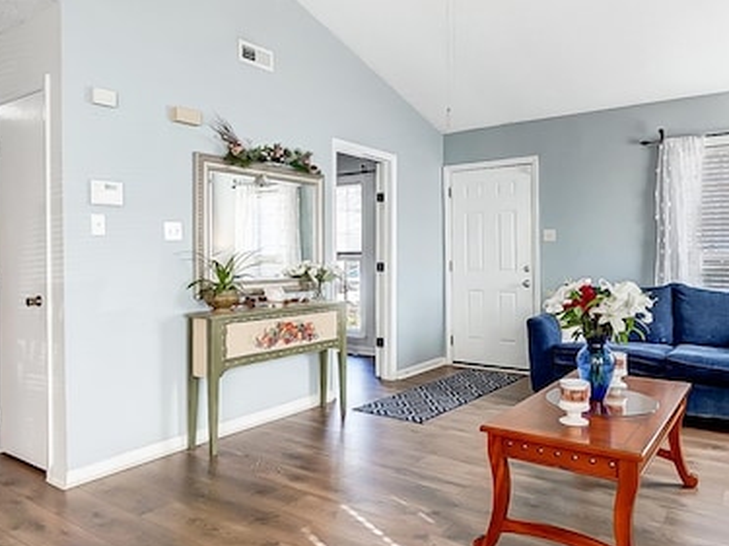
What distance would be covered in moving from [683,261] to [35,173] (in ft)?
14.5

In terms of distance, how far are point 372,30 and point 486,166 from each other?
181 cm

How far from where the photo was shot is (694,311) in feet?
13.2

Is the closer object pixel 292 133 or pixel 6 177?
pixel 6 177

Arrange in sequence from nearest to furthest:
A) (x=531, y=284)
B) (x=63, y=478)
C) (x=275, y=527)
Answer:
(x=275, y=527) < (x=63, y=478) < (x=531, y=284)

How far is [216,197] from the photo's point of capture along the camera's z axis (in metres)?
3.66

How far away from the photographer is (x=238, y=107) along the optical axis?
3770mm

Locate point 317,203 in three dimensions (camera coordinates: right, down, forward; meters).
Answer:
(-0.33, -0.53, 4.31)

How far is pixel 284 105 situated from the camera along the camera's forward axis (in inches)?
161

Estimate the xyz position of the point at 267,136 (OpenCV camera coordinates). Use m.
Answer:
(-0.65, -0.94, 3.96)

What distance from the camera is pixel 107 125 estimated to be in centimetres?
312

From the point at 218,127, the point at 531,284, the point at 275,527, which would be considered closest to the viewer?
the point at 275,527

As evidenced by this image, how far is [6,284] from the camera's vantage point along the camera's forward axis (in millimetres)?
3387

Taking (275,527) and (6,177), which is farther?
(6,177)

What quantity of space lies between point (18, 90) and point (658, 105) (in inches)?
177

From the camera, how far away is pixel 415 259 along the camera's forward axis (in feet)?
17.7

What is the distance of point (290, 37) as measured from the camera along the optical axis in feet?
13.5

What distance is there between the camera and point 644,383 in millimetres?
2720

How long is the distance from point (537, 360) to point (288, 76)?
278 cm

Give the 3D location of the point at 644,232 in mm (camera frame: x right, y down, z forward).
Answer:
(2374, -347, 4556)

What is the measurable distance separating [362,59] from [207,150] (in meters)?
1.80

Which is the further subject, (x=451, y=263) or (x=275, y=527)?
(x=451, y=263)

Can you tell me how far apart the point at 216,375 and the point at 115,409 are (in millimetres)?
523
